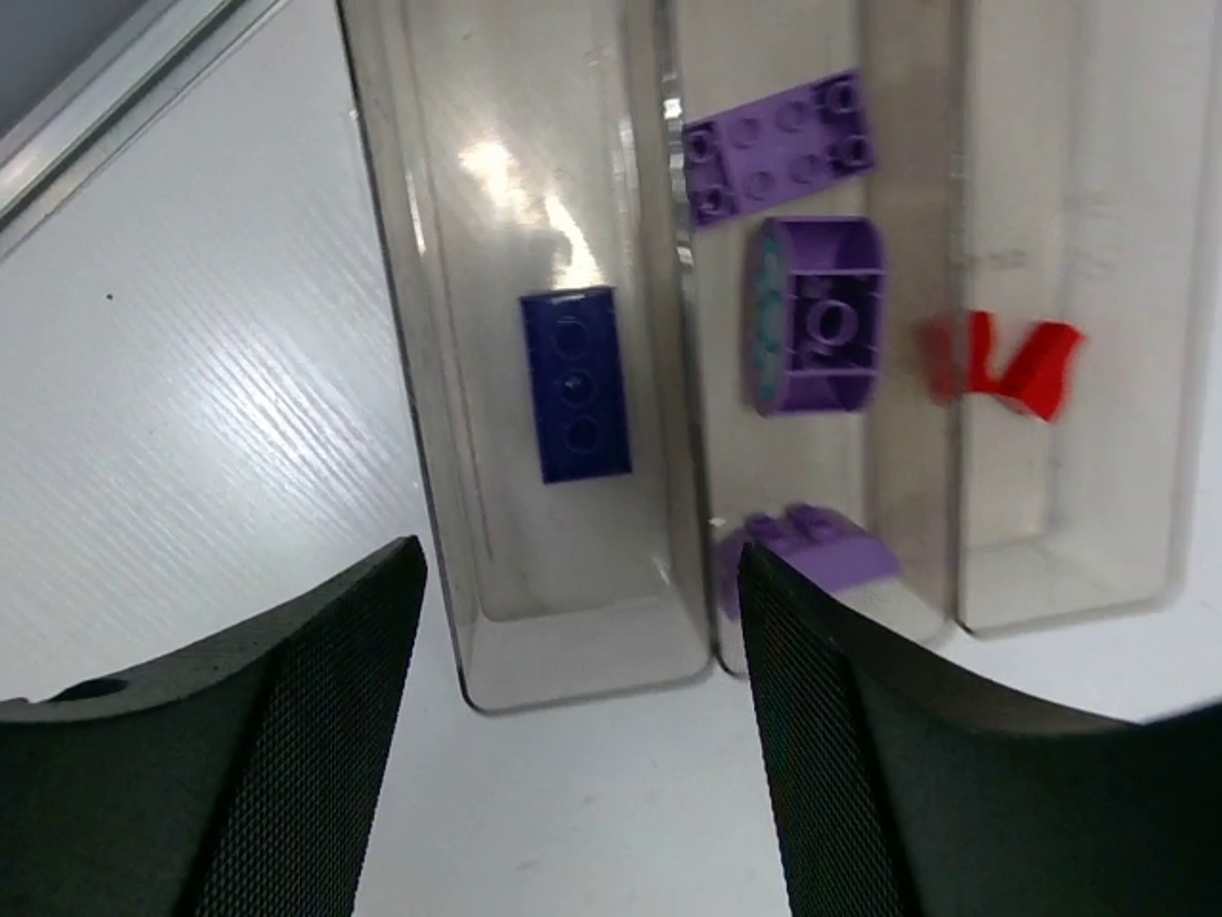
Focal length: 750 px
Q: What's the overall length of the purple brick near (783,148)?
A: 6.0 centimetres
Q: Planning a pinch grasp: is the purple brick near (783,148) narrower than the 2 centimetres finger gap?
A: Nope
